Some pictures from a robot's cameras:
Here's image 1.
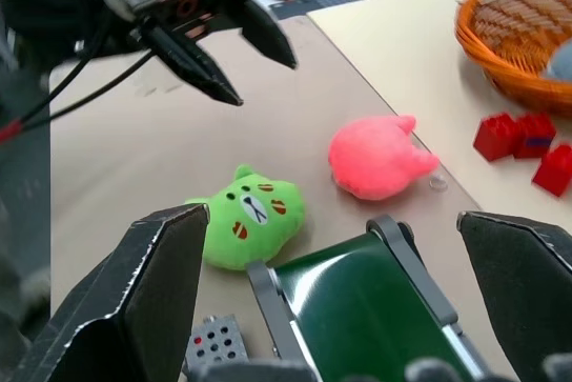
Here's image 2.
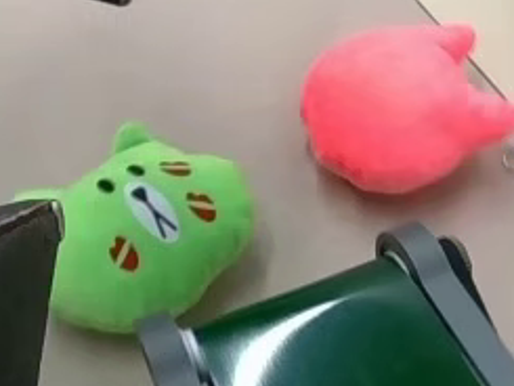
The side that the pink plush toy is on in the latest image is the right.
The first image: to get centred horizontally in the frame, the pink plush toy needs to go left.
